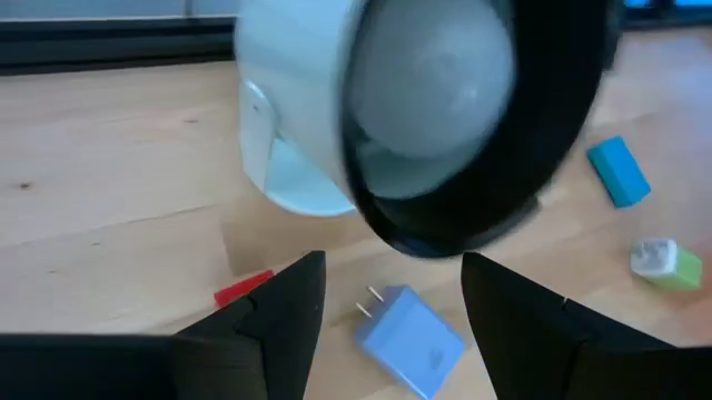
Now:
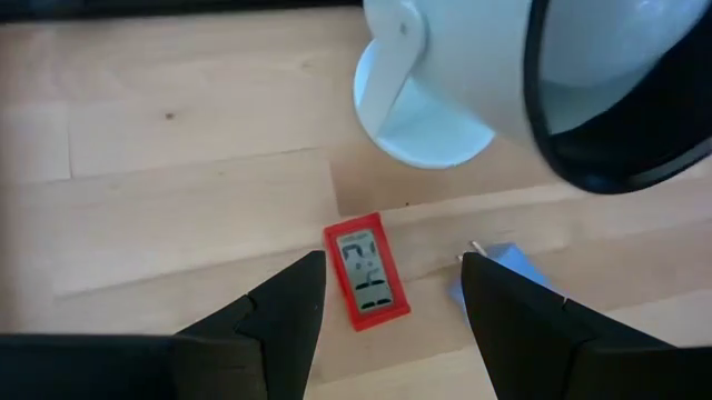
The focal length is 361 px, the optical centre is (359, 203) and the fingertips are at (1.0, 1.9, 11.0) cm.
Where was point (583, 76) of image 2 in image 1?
[426, 148]
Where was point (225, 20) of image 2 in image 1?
[96, 77]
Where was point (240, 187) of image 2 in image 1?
[121, 255]
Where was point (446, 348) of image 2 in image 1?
[357, 393]
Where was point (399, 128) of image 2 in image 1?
[288, 182]
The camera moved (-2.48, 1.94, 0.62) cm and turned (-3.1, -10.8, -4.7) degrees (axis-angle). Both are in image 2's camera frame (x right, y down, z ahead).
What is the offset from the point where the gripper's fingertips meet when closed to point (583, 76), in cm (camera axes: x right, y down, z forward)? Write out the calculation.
Same point in image 1: (426, 148)
Lens distortion: small
With the camera's turn undone = (426, 148) rotated by (3.1, 10.8, 4.7) degrees = (506, 133)
Shift in x = 506 - 583 = -77 px
Pixels from centre = 506 - 359 = 147 px
Depth = (focal length * move right - pixels from centre * move ahead) / shift = (361 * (-2.48) - 147 * 0.62) / (-77) = (-895.28 - 91.14) / (-77) = -986.42 / (-77) = 12.8 cm
Right of the camera = (x - centre x) * depth / focal length = (583 - 359) * 12.8 / 361 = 7.9 cm
Down from the camera = (y - centre y) * depth / focal length = (76 - 203) * 12.8 / 361 = -4.5 cm
From the fingertips = (right, down, depth) - fingertips = (7.9, -4.5, 12.8) - (1.0, 1.9, 11.0) = (6.9, -6.4, 1.8) cm
Between the fingers? no
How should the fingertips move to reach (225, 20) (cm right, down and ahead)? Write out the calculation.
Same point in image 1: (96, 77)
Lens distortion: small
With the camera's turn undone = (96, 77) rotated by (3.1, 10.8, 4.7) degrees = (195, 52)
Shift in y = 52 - 20 = 32 px
Pixels from centre = 52 - 203 = -151 px
Depth = (focal length * move down - pixels from centre * move ahead) / shift = (361 * 1.94 - (-151) * 0.62) / 32 = (700.34 - (-93.62)) / 32 = 793.96 / 32 = 24.8 cm
Right of the camera ≈ -9.3 cm
Down from the camera ≈ -12.7 cm
From the fingertips = (right, down, depth) - fingertips = (-9.3, -12.7, 24.8) - (1.0, 1.9, 11.0) = (-10.3, -14.6, 13.8) cm
Between the fingers? no
